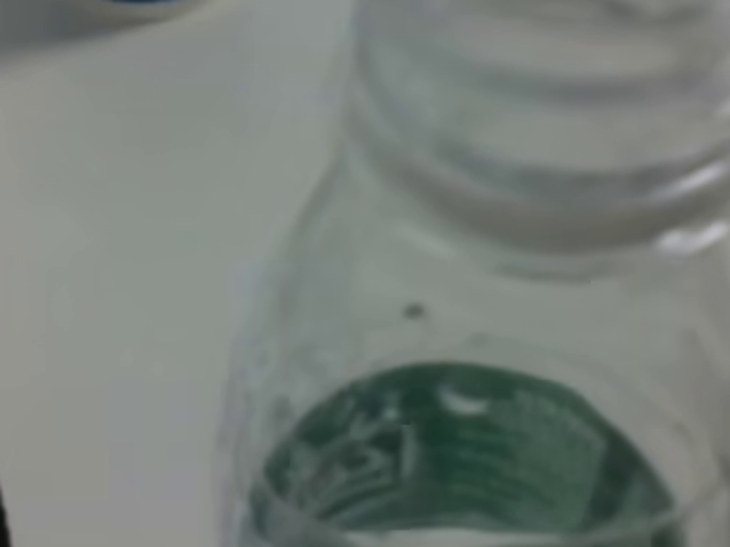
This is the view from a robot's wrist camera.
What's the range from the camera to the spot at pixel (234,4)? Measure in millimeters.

341

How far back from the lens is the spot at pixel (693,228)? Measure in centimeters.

28.5

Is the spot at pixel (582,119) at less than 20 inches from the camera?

yes

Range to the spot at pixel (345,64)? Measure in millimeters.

324

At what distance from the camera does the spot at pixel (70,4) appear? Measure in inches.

13.4

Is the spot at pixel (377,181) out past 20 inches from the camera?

no

